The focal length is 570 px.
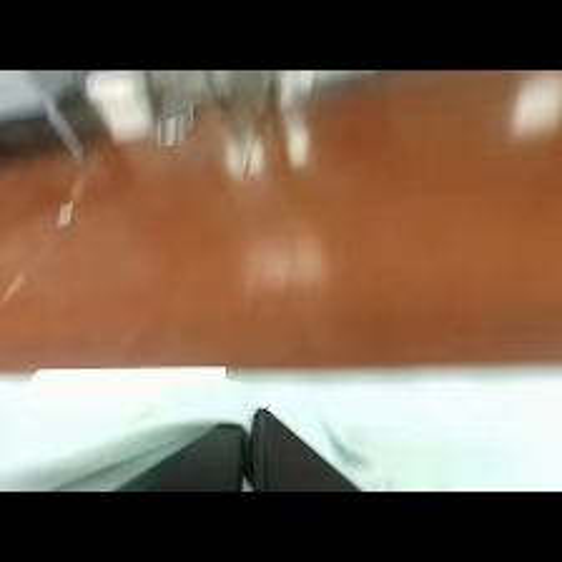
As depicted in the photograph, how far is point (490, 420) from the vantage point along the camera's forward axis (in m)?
0.49

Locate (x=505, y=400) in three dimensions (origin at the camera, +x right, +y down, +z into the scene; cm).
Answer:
(22.6, 7.6, 49.9)

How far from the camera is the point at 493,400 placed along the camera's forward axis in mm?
502

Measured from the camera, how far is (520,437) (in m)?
0.47

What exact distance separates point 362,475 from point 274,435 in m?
0.36

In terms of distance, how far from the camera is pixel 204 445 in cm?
15.9

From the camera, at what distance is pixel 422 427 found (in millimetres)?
509

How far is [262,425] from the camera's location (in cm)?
18.1

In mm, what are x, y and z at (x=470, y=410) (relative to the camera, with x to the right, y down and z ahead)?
(198, 86, 504)

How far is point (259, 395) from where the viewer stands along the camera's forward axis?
58.4 cm

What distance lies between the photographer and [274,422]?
17.6 cm

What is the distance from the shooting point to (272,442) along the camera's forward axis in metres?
0.16

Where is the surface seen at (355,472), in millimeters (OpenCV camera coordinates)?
(97, 141, 503)
